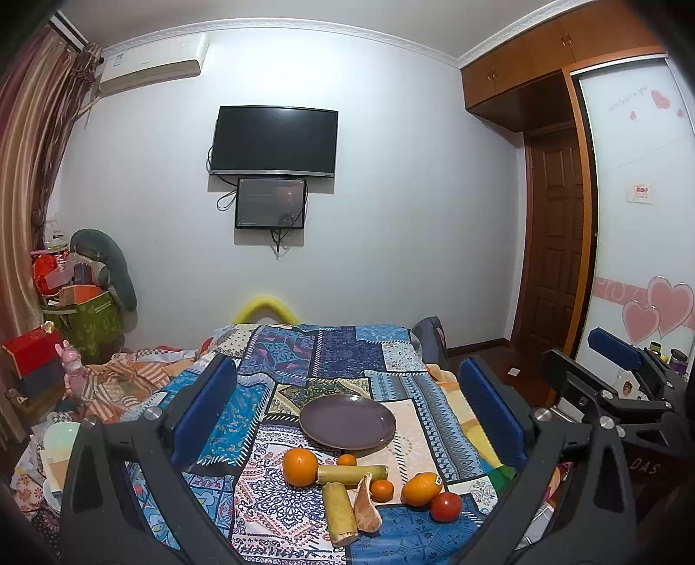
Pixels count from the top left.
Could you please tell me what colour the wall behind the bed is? White
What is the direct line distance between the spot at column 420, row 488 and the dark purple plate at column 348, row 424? 0.23 m
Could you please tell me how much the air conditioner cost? I'm sorry, but the photo doesn't show what the air conditioner cost, so I can't tell.
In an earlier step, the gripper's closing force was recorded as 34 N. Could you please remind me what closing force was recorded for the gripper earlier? The gripper's closing force was recorded as 34 N.
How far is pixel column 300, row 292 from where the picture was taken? 1.59 m
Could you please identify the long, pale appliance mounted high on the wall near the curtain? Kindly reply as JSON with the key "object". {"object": "air conditioner"}
